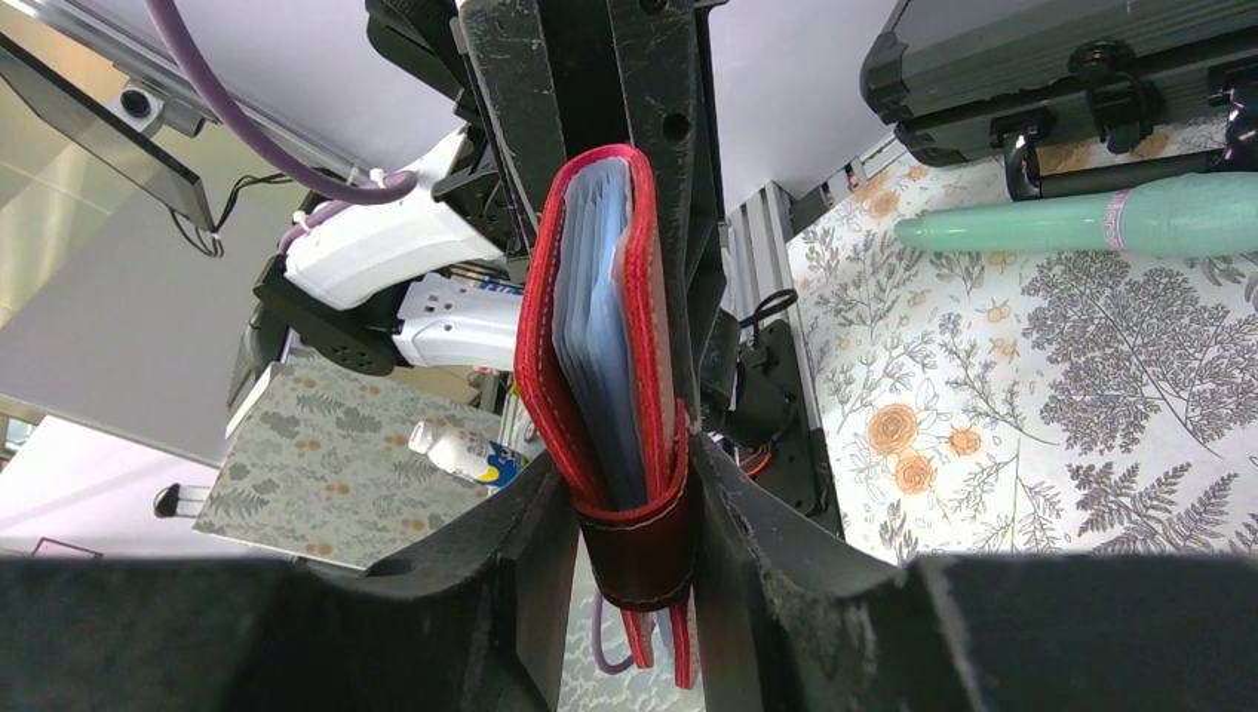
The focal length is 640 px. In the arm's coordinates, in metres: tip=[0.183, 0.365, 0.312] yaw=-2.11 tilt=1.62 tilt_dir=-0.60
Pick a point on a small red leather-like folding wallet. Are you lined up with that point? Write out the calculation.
Small red leather-like folding wallet: pixel (640, 540)
Where the gripper would land, going straight down: (1144, 699)
Gap right in the picture ≈ 0.014 m (measured parallel to the ground, though from here the point appears left of the landing spot)
Gap up in the picture ≈ -0.036 m (measured parallel to the ground, though from here the point appears above the landing spot)
Picture right, in the arm's axes = (cos(yaw), sin(yaw)) = (cos(-2.11), sin(-2.11)) = (-0.513, -0.858)
Picture up, in the arm's axes = (-sin(yaw), cos(yaw)) = (0.858, -0.513)
Move = gap right × picture right + gap up × picture up = 0.014 × (-0.513, -0.858) + (-0.036) × (0.858, -0.513) = (-0.038, 0.006) m
New position = tip + move = (0.183, 0.365) + (-0.038, 0.006) = (0.145, 0.371) m
Distance to move = √((-0.038)² + 0.006²) = 0.038 m
Lined up (within 0.02 m)? 0.038 ≥ 0.02, so no
